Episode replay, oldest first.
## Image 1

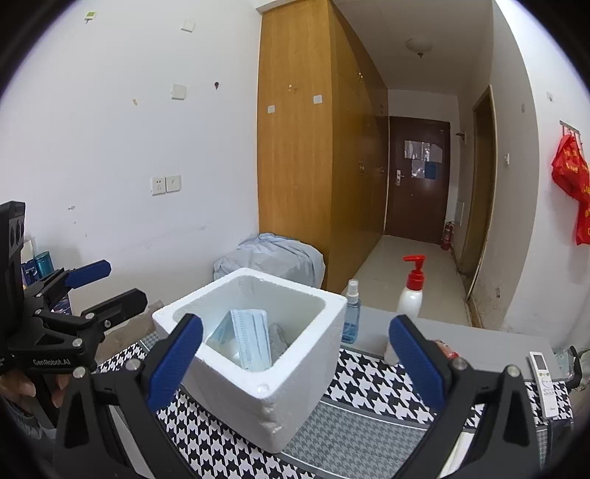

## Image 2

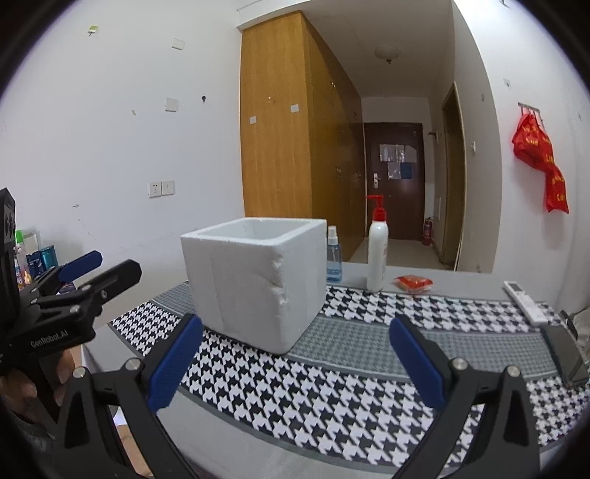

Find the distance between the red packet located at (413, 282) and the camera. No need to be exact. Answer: ~43 centimetres
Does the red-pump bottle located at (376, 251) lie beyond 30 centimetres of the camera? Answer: Yep
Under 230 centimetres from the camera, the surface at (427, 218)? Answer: Nope
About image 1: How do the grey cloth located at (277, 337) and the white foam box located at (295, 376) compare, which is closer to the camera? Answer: The white foam box
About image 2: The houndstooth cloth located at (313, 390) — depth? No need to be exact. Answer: ~23 centimetres
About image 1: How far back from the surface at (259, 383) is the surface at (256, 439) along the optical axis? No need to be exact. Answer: ~4 centimetres
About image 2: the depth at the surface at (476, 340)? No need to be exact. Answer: ~25 centimetres
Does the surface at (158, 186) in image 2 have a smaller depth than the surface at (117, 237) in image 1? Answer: Nope
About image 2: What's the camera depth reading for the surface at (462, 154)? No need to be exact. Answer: ~161 centimetres
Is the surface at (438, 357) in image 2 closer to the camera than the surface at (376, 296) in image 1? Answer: Yep
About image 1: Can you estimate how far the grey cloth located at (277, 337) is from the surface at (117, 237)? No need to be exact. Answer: ~98 centimetres
